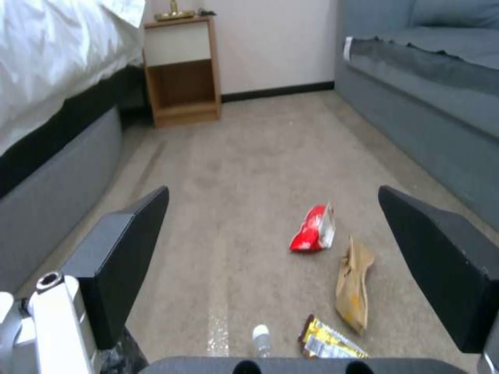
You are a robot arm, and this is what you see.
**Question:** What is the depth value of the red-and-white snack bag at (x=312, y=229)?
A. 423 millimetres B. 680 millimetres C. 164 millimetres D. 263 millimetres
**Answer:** B

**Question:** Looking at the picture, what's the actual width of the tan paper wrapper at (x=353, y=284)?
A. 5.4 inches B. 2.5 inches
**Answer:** B

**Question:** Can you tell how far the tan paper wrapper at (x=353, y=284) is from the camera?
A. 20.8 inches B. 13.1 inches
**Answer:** A

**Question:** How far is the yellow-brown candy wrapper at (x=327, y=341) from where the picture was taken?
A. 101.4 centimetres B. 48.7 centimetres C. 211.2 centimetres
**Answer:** B

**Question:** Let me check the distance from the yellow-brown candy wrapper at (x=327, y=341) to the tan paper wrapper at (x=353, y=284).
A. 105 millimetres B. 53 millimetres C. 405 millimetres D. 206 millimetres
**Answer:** A

